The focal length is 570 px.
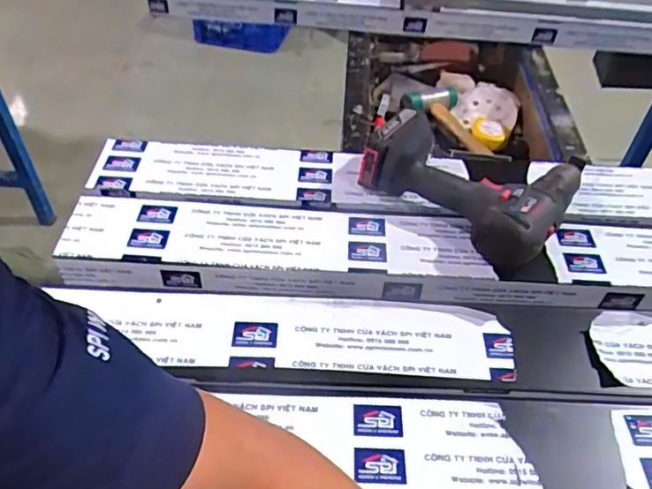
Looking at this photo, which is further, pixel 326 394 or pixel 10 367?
pixel 326 394

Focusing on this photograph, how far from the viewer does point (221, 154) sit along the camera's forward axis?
30.29 inches

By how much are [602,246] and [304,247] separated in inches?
14.03

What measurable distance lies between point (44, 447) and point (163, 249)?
1.407 feet

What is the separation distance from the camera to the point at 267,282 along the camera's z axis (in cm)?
64.4

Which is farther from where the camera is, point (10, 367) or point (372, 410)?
point (372, 410)

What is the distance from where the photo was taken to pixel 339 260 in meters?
0.645

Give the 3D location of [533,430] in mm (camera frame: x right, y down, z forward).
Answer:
(186, 167, 510)

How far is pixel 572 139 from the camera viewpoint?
926 millimetres

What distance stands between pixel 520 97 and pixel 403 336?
27.80 inches

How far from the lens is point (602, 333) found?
1.900ft

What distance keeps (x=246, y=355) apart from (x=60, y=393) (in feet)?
1.037

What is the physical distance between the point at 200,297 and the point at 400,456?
0.255m

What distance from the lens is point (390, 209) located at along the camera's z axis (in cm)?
70.6

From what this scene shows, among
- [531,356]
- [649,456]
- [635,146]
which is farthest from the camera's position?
[635,146]

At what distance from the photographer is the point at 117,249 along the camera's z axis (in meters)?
0.645

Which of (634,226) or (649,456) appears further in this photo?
(634,226)

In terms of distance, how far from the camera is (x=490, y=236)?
62.4 centimetres

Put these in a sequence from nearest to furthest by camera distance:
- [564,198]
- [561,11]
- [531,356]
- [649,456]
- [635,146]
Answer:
1. [649,456]
2. [531,356]
3. [564,198]
4. [561,11]
5. [635,146]

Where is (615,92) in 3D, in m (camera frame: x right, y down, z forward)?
(0.679, -0.358, 1.331)

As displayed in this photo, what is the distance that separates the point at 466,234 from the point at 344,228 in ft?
0.483

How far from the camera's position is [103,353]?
26.3 centimetres

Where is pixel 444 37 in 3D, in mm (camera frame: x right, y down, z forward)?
(249, -435, 1191)
